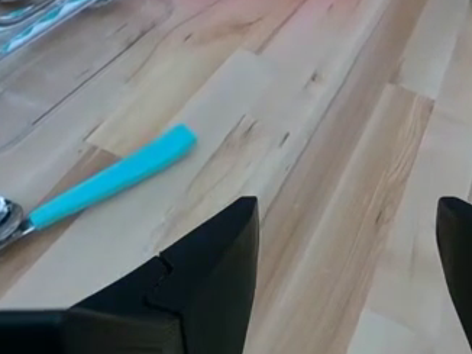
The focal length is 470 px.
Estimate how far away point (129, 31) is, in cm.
40.9
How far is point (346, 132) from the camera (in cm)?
36.1
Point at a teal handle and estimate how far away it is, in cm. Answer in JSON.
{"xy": [158, 155], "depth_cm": 30.7}
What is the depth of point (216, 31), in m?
0.427
